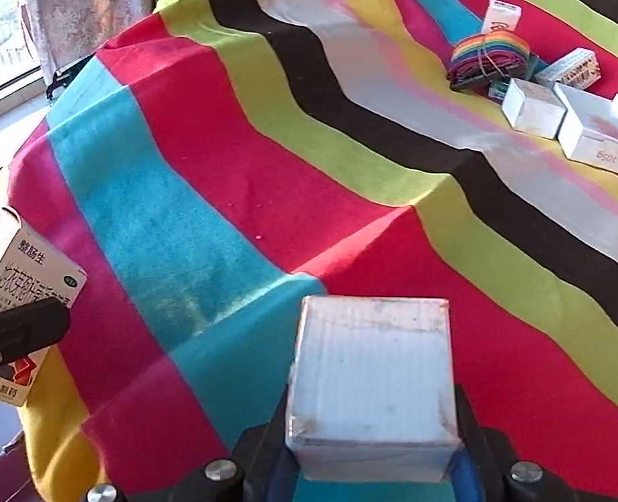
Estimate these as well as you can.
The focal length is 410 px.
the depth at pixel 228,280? 19.1 centimeters
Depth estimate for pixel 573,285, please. 18.8 centimeters
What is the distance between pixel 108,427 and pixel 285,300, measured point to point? 8.6 centimeters
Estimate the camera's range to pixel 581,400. 14.2 centimeters
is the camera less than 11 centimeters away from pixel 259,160 No
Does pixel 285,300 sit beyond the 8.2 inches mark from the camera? No
